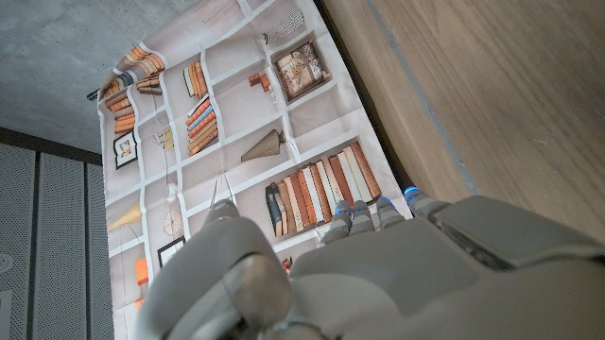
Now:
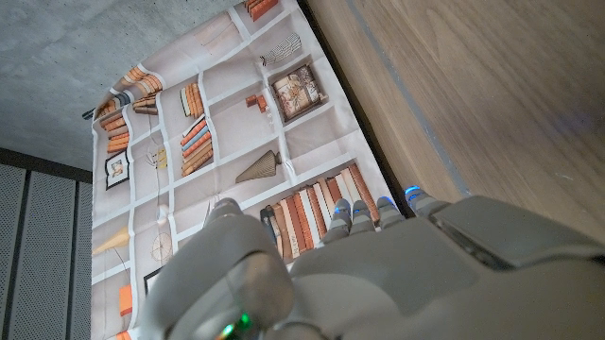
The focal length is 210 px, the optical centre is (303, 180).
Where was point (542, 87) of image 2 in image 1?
[525, 59]
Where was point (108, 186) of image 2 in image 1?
[118, 166]
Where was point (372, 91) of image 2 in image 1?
[375, 68]
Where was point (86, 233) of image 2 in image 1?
[98, 213]
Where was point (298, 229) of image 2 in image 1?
[302, 204]
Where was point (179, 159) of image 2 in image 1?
[185, 138]
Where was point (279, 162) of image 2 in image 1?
[283, 141]
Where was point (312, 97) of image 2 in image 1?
[315, 75]
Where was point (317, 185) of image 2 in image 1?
[319, 163]
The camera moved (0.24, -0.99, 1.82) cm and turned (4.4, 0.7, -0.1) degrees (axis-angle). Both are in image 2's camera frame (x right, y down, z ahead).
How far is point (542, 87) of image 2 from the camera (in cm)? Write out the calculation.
In image 1: (525, 59)
Lens distortion: small, but non-square pixels can throw off triangulation
Depth ~ 11.5 cm
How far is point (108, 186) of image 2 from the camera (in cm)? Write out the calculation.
In image 1: (118, 166)
Lens distortion: small
Without the rotation = (118, 166) rotated by (-4.4, -0.7, 0.1) degrees = (114, 182)
Shift in x = 114 - 108 = 6 px, too small to triangulate
Depth ~ 67.8 cm
